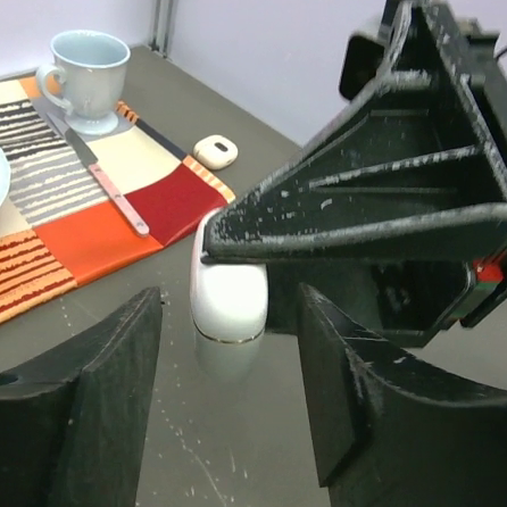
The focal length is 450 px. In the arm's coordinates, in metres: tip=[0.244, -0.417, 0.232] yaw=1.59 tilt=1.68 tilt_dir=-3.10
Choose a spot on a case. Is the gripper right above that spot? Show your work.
Case: at (229, 301)
Going straight down, the gripper lands at: (226, 297)
Error right in the image ≈ -0.003 m
Error up in the image ≈ -0.018 m
Image right, in the arm's axes = (cos(yaw), sin(yaw)) = (cos(1.59), sin(1.59)) = (-0.019, 1.000)
Image up, in the arm's axes = (-sin(yaw), cos(yaw)) = (-1.000, -0.019)
Move = error right * image right + error up * image up = -0.003 * (-0.019, 1.000) + (-0.018) * (-1.000, -0.019) = (0.018, -0.003) m
Goal = tip + move = (0.244, -0.417) + (0.018, -0.003) = (0.262, -0.420) m
Distance to move = sqrt(0.018^2 + (-0.003)^2) = 0.018 m
Lined up (within 0.02 m)? 0.018 < 0.02, so yes
